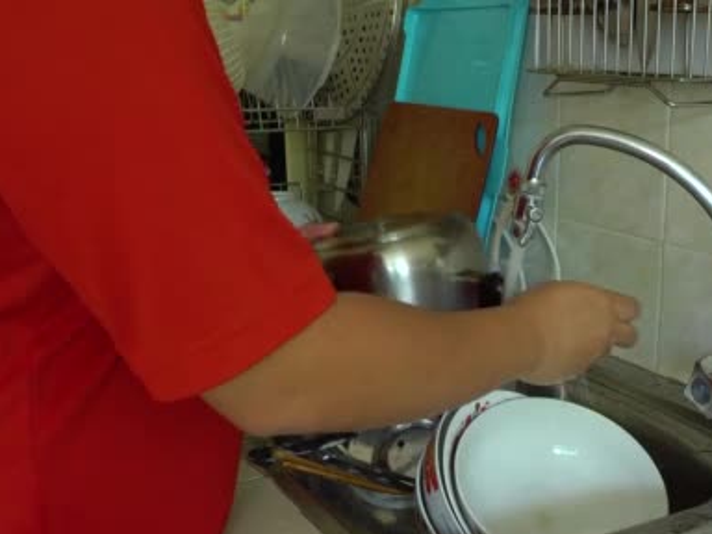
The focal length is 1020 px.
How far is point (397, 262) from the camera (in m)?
1.045
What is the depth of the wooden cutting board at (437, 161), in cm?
138.0
